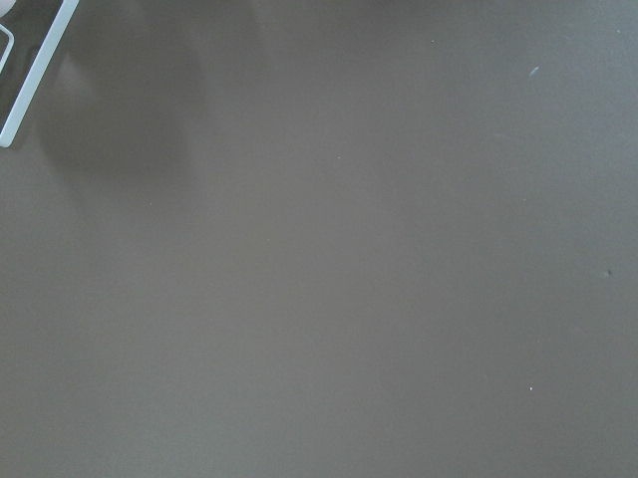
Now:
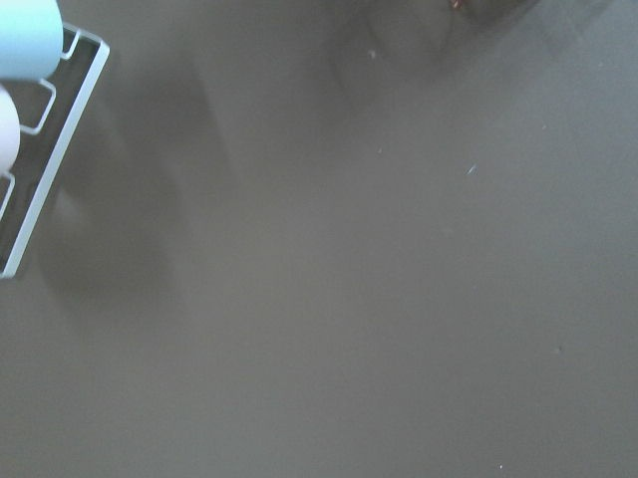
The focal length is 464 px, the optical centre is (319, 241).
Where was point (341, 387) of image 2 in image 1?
[366, 297]
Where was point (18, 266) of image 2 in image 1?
[14, 135]
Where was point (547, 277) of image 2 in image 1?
[602, 197]
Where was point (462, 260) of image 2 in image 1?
[511, 171]
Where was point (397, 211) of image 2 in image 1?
[446, 110]
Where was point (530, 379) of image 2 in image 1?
[570, 305]
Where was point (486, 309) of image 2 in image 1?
[532, 226]
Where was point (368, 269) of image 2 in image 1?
[407, 172]
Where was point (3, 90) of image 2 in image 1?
out of view
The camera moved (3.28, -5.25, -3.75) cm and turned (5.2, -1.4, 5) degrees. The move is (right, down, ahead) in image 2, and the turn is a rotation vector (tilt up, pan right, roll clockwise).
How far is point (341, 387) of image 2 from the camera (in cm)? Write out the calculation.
Same point in image 1: (366, 297)
Lens distortion: small
Corrected for the turn = (366, 297) rotated by (-5.2, 1.4, -5) degrees = (385, 336)
Parallax in y = 336 - 387 = -51 px
Pixels from centre = 336 - 241 = 95 px
Depth = (focal length * move down - pixels from centre * move ahead) / parallax = (464 * (-5.25) - 95 * (-3.75)) / (-51) = (-2436 - (-356.25)) / (-51) = -2079.75 / (-51) = 40.8 cm
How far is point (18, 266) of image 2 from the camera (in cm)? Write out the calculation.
Same point in image 1: (14, 135)
Lens distortion: small
Corrected for the turn = (14, 135) rotated by (-5.2, 1.4, -5) degrees = (28, 205)
Parallax in y = 205 - 266 = -61 px
Pixels from centre = 205 - 241 = -36 px
Depth = (focal length * move down - pixels from centre * move ahead) / parallax = (464 * (-5.25) - (-36) * (-3.75)) / (-61) = (-2436 - 135) / (-61) = -2571 / (-61) = 42.1 cm
